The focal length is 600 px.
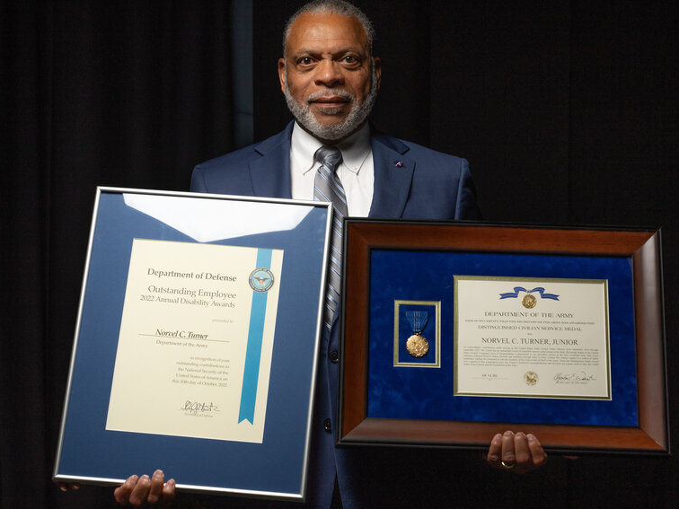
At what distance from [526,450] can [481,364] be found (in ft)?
0.58

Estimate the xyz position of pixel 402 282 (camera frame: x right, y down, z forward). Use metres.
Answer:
(0.13, 0.06, 1.19)

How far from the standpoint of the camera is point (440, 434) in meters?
1.14

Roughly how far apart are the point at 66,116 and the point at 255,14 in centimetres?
72

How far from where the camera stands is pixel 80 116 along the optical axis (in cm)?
188

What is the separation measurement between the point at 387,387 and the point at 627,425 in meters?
0.47

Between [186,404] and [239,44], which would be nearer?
[186,404]

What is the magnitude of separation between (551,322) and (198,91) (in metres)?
1.43

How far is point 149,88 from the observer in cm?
200

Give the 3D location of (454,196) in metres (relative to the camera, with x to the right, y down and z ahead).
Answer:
(0.29, -0.15, 1.54)

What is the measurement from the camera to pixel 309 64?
5.07 ft

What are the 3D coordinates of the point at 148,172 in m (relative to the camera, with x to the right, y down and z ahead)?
(-0.63, -0.27, 1.98)

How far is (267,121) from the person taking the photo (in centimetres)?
207

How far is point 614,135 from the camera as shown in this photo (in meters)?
2.03

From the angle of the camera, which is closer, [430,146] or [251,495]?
[251,495]

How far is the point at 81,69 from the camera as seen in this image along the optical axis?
1.89 metres

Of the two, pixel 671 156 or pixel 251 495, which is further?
pixel 671 156

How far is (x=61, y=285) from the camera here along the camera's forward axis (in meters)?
1.90

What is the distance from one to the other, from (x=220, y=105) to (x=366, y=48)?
27.5 inches

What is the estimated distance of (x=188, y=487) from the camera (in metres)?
1.13

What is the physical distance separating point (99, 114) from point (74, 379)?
41.1 inches
